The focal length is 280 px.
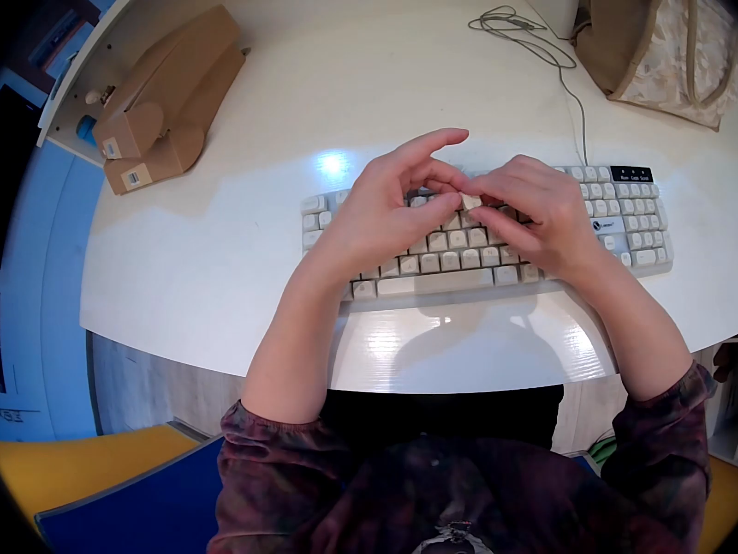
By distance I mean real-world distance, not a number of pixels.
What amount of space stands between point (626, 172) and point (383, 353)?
34.4 cm

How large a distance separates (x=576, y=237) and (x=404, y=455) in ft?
0.966

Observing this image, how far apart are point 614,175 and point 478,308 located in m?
0.222

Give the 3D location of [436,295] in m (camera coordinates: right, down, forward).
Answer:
(0.062, 0.017, 0.258)

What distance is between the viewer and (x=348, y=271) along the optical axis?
198 millimetres

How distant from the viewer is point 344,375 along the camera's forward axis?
0.280 metres

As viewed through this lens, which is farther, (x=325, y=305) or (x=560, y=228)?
(x=325, y=305)

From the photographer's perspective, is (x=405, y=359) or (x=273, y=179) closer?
(x=405, y=359)

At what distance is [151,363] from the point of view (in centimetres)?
134.4

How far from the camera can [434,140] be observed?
0.629 ft

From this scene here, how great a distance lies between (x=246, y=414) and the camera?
0.240m

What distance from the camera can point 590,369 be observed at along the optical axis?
21.3 cm

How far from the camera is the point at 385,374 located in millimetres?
269

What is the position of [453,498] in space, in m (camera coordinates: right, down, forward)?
(0.074, 0.204, 0.193)

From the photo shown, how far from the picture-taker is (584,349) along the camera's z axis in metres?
0.216

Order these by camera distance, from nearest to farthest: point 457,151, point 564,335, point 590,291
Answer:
1. point 590,291
2. point 564,335
3. point 457,151

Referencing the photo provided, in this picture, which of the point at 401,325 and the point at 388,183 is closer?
the point at 388,183

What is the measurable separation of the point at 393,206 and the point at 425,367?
15.7 cm

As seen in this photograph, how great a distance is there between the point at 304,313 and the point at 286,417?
0.391 ft

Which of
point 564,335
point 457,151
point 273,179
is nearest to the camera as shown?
point 564,335

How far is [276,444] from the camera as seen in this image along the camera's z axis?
8.79 inches

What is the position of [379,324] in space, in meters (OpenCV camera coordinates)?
(0.010, 0.048, 0.280)

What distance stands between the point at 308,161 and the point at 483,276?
0.817 feet
